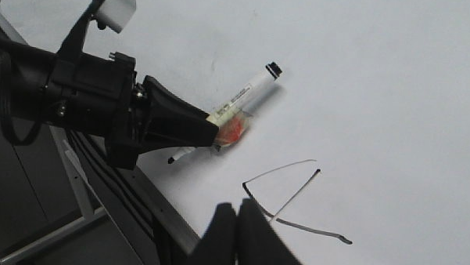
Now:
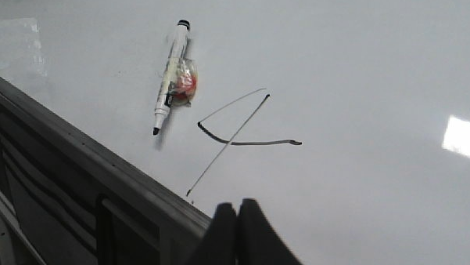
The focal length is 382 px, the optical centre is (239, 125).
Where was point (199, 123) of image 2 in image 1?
[244, 184]
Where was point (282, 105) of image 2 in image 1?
[334, 188]
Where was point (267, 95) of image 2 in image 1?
[318, 169]
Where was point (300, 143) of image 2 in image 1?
[350, 242]
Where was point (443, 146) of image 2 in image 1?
out of view
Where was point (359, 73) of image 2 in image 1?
[427, 170]
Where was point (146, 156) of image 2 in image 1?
[192, 208]
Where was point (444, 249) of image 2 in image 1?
out of view
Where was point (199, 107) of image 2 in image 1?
[244, 163]
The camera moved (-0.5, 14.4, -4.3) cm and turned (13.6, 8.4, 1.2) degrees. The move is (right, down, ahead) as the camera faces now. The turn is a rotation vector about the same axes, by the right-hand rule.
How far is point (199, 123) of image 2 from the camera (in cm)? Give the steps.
In image 1: (244, 184)
Lens distortion: small
With the camera's turn undone = (244, 184) rotated by (-13.6, -8.4, -1.2) degrees = (188, 284)
Parallax in y = 284 - 123 = 161 px
Pixels from centre = 284 - 125 = 159 px
Depth = (focal length * move down - pixels from centre * move ahead) / parallax = (382 * 14.4 - 159 * (-4.3)) / 161 = (5500.8 - (-683.7)) / 161 = 6184.5 / 161 = 38.4 cm
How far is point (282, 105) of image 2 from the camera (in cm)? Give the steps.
In image 1: (334, 188)
Lens distortion: small
With the camera's turn undone = (334, 188) rotated by (-13.6, -8.4, -1.2) degrees = (283, 282)
Parallax in y = 282 - 105 = 177 px
Pixels from centre = 282 - 125 = 157 px
Depth = (focal length * move down - pixels from centre * move ahead) / parallax = (382 * 14.4 - 157 * (-4.3)) / 177 = (5500.8 - (-675.1)) / 177 = 6175.9 / 177 = 34.9 cm
